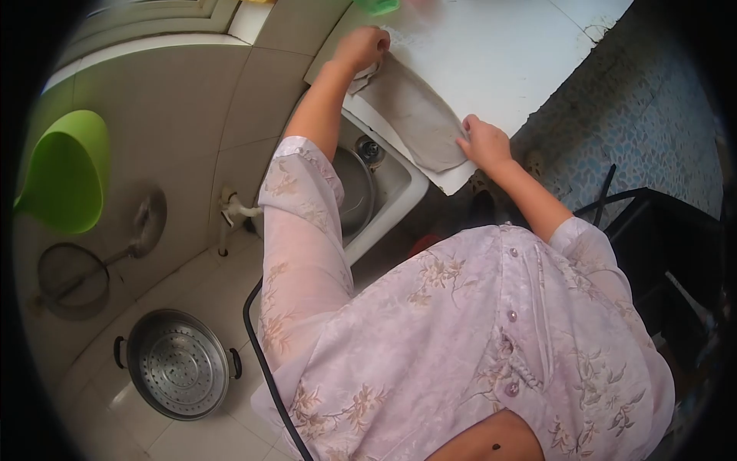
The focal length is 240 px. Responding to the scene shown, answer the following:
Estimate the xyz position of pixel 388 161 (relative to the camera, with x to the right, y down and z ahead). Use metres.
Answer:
(0.047, -0.238, 0.695)

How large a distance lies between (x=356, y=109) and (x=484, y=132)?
27.2cm

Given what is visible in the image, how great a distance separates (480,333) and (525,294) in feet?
0.229

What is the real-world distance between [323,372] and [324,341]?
0.082 feet

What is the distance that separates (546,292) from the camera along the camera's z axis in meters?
0.172

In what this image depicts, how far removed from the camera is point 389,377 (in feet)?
0.482

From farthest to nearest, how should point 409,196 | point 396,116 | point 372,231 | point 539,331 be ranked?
point 372,231, point 409,196, point 396,116, point 539,331

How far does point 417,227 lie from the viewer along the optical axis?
1.417 metres

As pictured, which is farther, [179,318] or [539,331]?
[179,318]

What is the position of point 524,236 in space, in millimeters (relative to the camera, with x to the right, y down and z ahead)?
(180, -5, 241)

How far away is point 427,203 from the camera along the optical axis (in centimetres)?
130.3

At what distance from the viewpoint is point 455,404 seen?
0.428 feet

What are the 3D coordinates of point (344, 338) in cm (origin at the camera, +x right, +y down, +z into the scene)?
(-2.2, 7.2, 16.4)

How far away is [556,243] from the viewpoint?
9.92 inches

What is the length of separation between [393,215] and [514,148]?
742 mm

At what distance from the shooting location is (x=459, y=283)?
0.227 metres

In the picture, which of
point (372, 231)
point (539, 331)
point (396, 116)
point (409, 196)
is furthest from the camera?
point (372, 231)

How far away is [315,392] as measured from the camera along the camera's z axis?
141mm

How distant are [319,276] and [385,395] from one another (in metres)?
0.120

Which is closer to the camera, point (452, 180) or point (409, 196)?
point (452, 180)

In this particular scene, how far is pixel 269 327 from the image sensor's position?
0.558 ft

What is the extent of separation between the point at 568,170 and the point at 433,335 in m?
1.193
